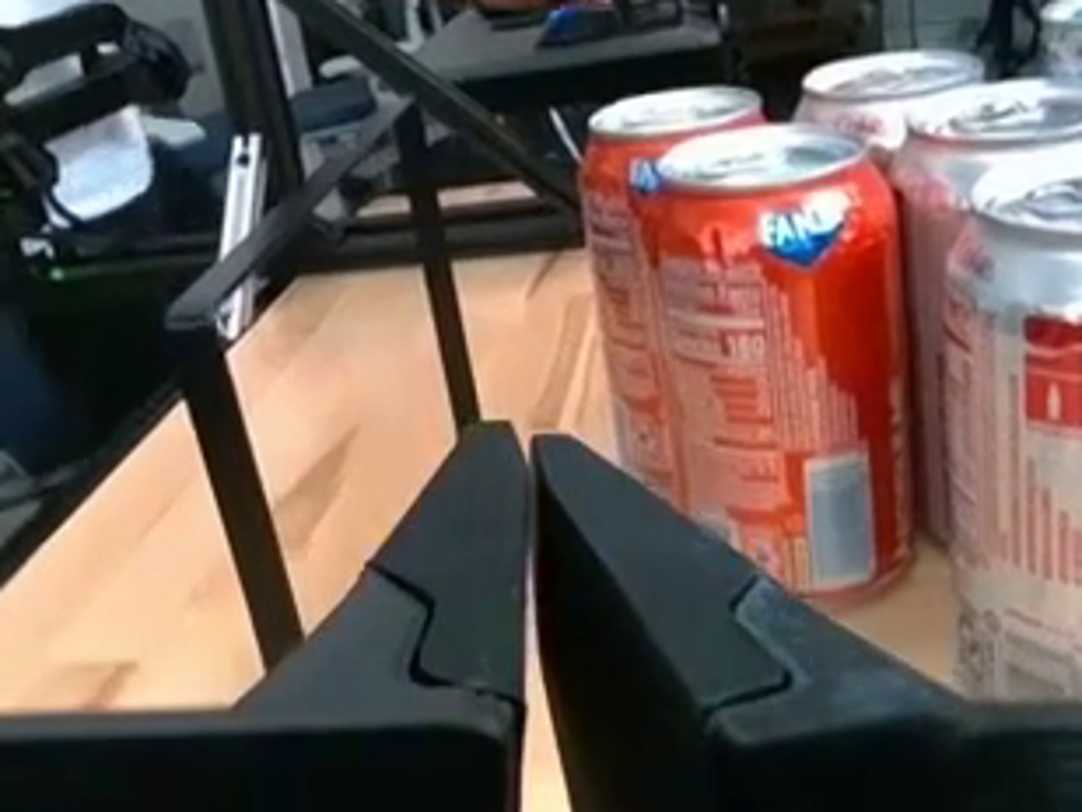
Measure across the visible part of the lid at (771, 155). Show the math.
Actual size ≈ 5.1 cm
Edges: (659, 167), (861, 147)
Size in pixels = √((861 - 659)² + (167 - 147)²) = 203 px
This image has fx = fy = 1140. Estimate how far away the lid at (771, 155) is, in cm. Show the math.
Depth = focal length × actual size / size in pixels = 1140 × 5.1 / 203 = 28.6 cm
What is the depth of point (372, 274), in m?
0.792
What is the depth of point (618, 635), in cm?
7.3
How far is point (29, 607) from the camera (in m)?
0.470
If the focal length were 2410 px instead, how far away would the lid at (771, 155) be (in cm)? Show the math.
Depth = focal length × actual size / size in pixels = 2410 × 5.1 / 203 = 60.5 cm
